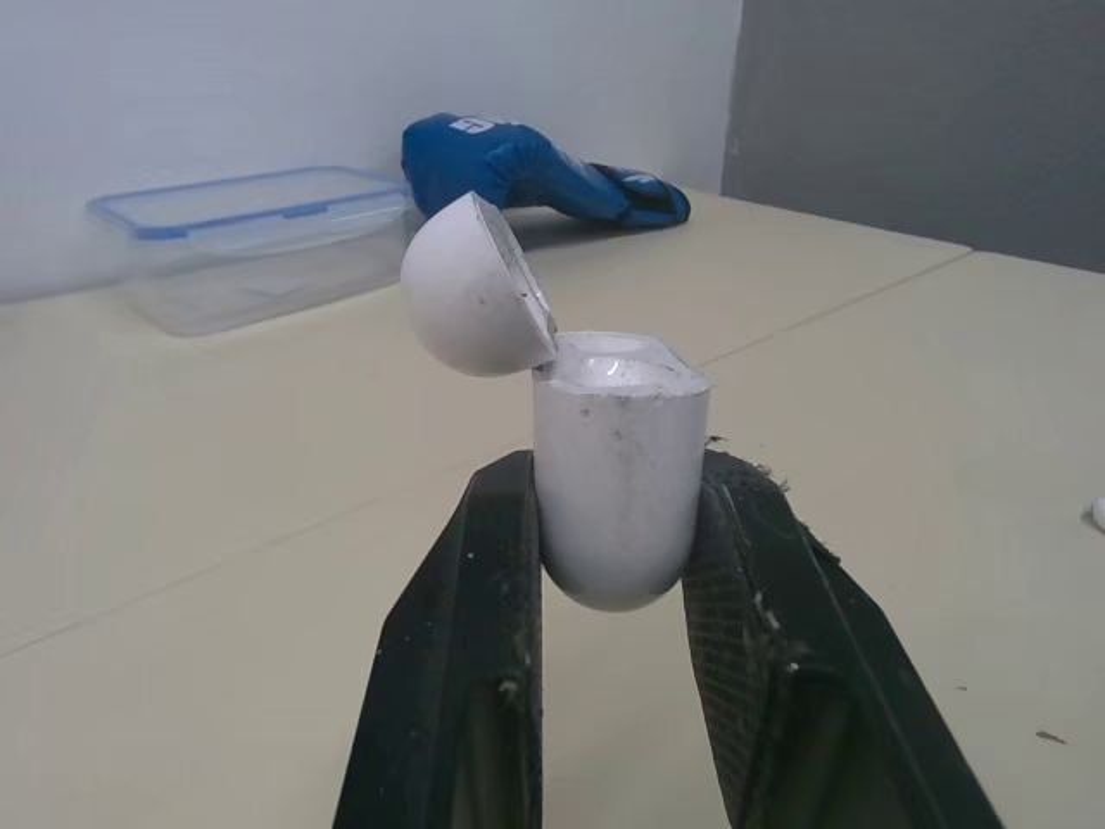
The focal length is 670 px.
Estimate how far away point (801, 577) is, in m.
0.066
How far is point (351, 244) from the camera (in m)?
0.491
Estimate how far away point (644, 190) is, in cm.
63.5
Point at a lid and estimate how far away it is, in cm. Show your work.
Pixel: (339, 202)
Edges: (90, 213), (405, 191)
Span in the image = √((405 - 90)² + (213 - 191)²) = 316 px
Real span ≈ 23.7 cm
Distance from the camera = focal length · real span / span in the image = 670 · 23.7 / 316 = 50.2 cm
